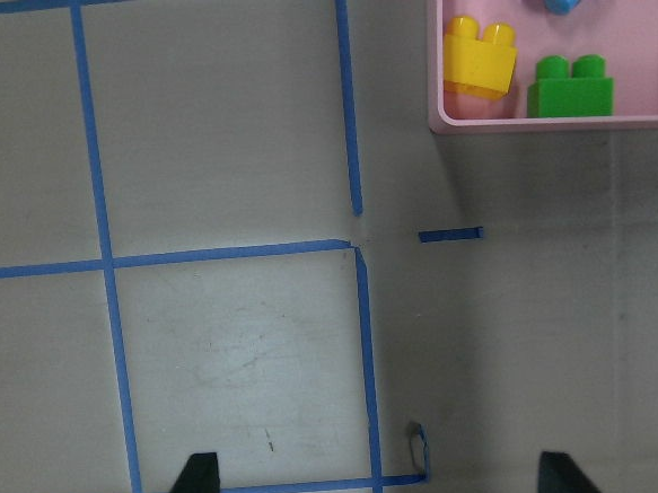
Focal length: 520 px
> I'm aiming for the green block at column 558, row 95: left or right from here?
right
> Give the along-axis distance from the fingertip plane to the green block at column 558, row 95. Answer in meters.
0.309
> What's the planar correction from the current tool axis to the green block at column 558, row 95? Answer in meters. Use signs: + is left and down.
[-0.170, -0.175]
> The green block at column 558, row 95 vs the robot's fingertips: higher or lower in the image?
higher
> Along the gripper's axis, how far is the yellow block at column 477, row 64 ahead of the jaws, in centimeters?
31.0
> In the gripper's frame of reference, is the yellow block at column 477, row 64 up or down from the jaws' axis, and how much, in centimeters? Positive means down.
-20.1
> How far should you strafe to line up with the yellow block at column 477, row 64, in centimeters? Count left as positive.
-10.1
